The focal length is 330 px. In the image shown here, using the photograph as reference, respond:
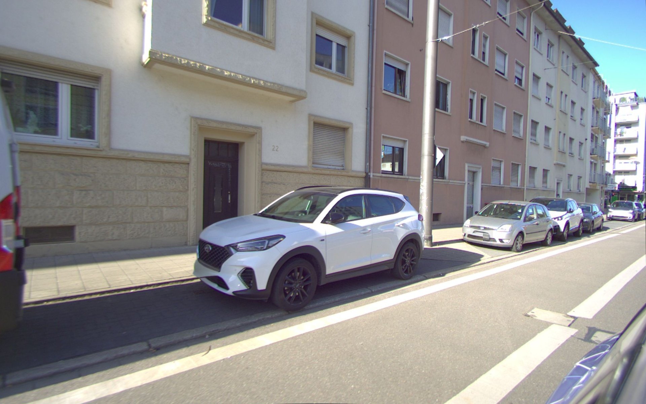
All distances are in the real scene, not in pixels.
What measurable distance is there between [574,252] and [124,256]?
38.4ft

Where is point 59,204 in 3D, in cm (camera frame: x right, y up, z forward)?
(-510, -12, 657)

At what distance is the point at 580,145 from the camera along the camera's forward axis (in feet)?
99.0

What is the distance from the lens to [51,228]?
21.6 feet

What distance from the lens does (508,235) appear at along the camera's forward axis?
31.8 ft

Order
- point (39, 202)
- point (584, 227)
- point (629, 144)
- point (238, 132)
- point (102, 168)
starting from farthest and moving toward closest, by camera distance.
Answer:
point (629, 144) > point (584, 227) > point (238, 132) > point (102, 168) > point (39, 202)

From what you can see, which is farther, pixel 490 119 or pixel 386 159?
pixel 490 119

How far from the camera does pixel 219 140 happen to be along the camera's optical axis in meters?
9.21

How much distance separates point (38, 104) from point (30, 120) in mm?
473

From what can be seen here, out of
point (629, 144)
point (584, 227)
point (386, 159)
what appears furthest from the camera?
point (629, 144)

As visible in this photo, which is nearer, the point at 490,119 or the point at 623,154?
the point at 490,119

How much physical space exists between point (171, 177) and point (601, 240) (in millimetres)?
15298

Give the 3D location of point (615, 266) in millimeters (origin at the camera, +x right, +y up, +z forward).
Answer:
(6859, -1525, 7726)

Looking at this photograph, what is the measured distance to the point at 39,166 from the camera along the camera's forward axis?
6.35m

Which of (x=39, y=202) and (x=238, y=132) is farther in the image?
(x=238, y=132)

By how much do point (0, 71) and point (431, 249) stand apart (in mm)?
8749

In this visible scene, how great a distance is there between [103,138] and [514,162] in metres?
22.3

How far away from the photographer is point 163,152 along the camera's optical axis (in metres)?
7.71

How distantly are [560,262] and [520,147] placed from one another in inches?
621

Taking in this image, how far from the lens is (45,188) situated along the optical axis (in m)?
6.43

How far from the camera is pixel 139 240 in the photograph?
749 cm

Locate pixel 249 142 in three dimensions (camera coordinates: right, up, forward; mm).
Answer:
(-1940, 1481, 9313)

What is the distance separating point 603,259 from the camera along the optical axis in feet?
28.2
